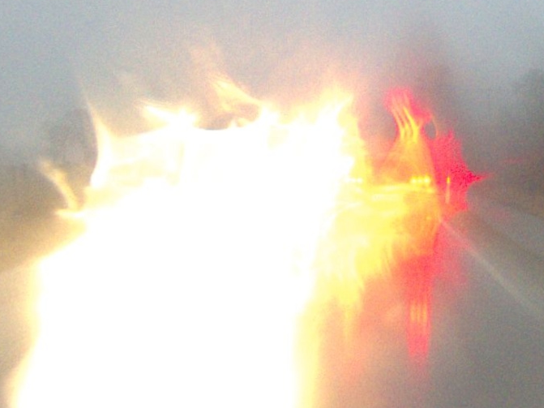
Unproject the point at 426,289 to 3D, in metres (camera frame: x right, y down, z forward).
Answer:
(2.48, 1.33, 21.04)

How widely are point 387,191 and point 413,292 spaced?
158 centimetres

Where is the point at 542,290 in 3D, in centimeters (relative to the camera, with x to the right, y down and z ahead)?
(324, 100, 1549)

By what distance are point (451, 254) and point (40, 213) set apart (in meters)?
18.3

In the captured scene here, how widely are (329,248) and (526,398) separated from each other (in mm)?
12727

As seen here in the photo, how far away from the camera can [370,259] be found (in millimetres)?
21095

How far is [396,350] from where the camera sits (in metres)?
21.0

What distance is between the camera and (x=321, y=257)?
68.8 feet

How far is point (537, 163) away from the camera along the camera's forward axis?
54.6 metres

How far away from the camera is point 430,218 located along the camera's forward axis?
20.9m

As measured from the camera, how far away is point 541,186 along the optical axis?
53286mm

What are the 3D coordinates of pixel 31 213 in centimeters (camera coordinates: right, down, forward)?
(-649, 24, 3652)

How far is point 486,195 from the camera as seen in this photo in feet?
68.3

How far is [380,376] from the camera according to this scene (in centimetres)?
2102

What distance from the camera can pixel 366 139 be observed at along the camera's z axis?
2101cm

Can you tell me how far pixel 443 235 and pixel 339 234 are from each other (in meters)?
1.69

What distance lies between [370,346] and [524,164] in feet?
116

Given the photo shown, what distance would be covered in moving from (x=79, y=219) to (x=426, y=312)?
22.0 metres
